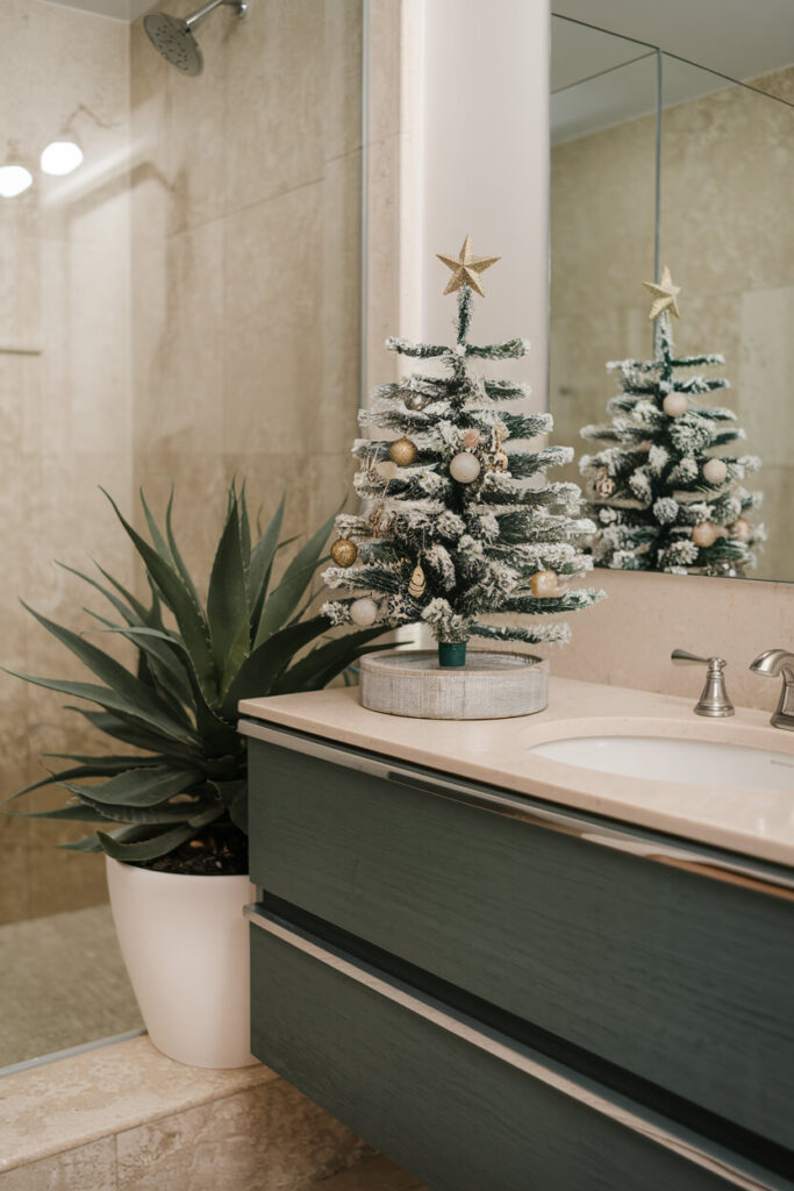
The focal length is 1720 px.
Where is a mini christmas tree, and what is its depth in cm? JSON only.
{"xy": [458, 501], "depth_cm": 213.3}
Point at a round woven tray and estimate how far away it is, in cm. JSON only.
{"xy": [453, 685], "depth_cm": 206.6}
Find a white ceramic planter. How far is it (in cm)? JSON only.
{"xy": [186, 961], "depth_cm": 231.8}
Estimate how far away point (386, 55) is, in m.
2.649
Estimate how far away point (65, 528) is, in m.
2.542
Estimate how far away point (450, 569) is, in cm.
210.8
